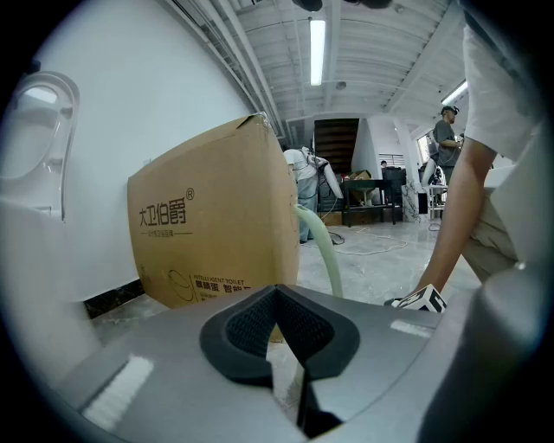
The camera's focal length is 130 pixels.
What's the distance from my viewpoint to point (305,244)?
Around 54.2 inches.
How far is point (209,195) from where the picture was taken?
Around 12.2 inches.
Out of point (238,210) and point (287,184), which is closer in?
Point (238,210).
Point (156,221) is how far from the camera?
Around 14.7 inches.
